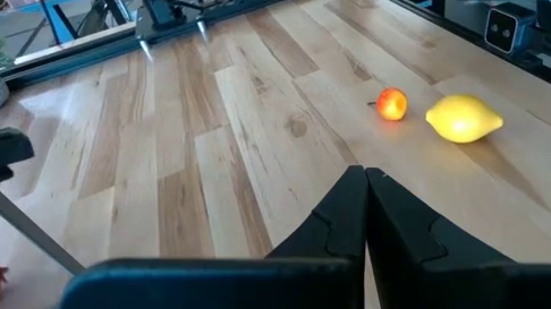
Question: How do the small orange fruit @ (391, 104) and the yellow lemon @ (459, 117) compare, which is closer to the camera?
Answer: yellow lemon

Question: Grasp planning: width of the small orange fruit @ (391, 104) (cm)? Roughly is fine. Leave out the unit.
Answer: 3

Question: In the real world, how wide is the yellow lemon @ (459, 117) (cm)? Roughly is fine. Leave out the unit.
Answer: 5

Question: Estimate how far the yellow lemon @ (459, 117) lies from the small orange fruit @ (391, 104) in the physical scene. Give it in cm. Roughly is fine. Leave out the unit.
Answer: 7

